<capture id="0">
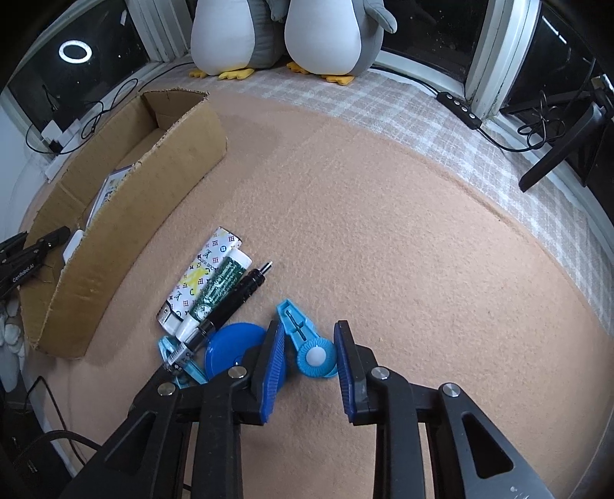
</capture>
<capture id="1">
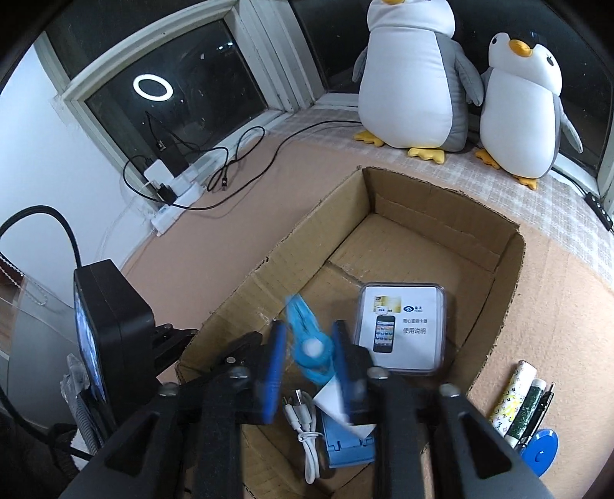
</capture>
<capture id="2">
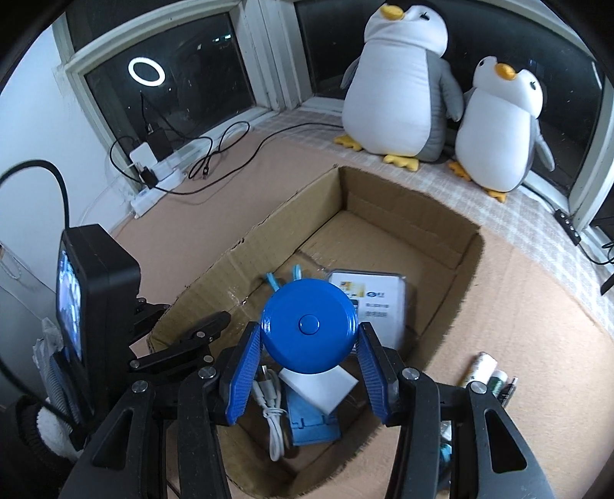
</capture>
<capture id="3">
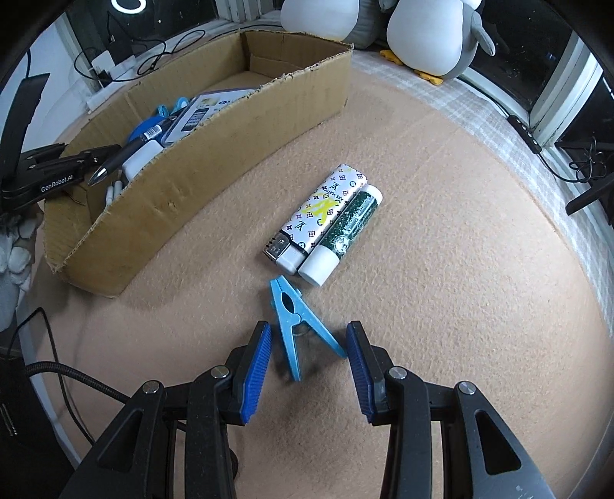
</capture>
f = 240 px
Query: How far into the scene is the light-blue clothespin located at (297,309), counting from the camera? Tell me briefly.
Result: Close to 11.8 cm.
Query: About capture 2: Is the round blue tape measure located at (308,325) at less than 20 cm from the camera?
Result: yes
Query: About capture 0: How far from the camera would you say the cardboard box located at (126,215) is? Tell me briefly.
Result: Somewhere near 12.8 cm.
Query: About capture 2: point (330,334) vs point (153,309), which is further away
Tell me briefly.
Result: That's point (153,309).
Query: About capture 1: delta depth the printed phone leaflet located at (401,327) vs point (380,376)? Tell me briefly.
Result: Close to 8.5 cm.
